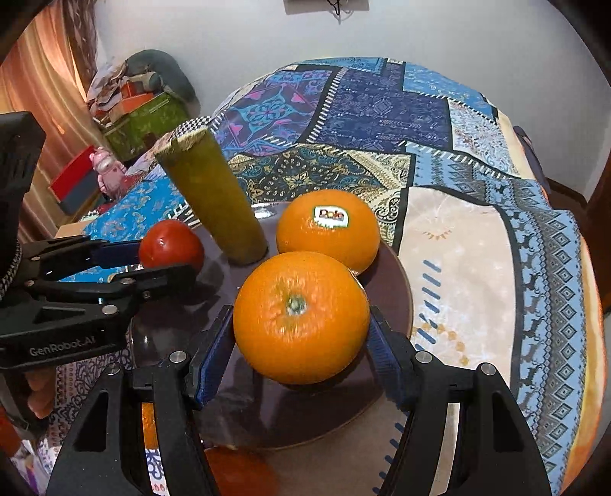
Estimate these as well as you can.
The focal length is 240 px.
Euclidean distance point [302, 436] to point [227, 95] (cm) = 159.4
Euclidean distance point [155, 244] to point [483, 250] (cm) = 22.2
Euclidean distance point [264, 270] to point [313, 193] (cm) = 6.9
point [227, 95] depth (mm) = 1185
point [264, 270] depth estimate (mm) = 104
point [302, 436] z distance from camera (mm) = 87
